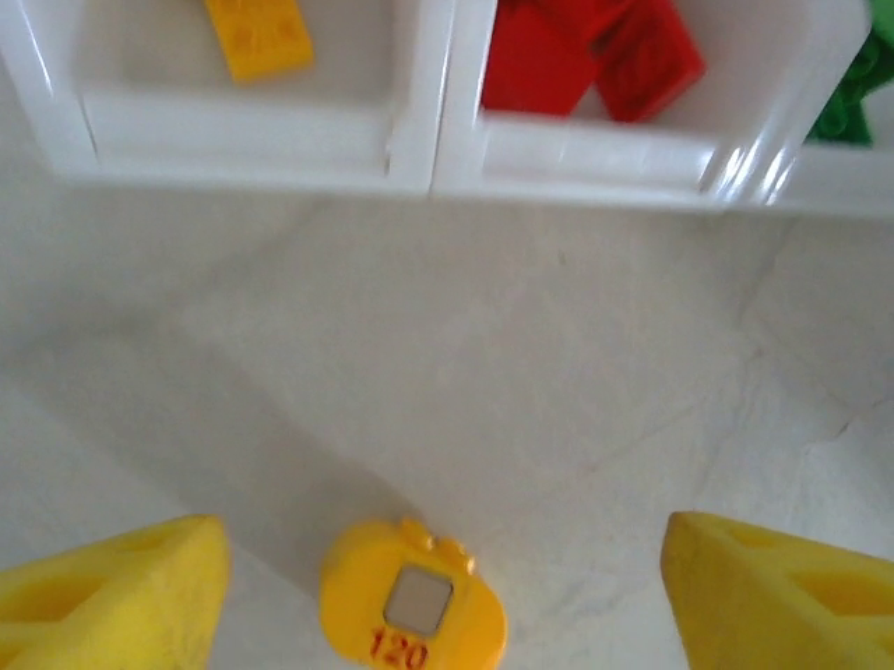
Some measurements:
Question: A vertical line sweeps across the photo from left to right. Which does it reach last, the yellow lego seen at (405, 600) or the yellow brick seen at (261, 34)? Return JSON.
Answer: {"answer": "the yellow lego"}

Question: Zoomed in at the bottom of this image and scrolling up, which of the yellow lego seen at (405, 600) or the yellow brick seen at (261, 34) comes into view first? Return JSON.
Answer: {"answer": "the yellow lego"}

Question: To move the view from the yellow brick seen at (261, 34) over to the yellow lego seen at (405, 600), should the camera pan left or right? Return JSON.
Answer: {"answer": "right"}

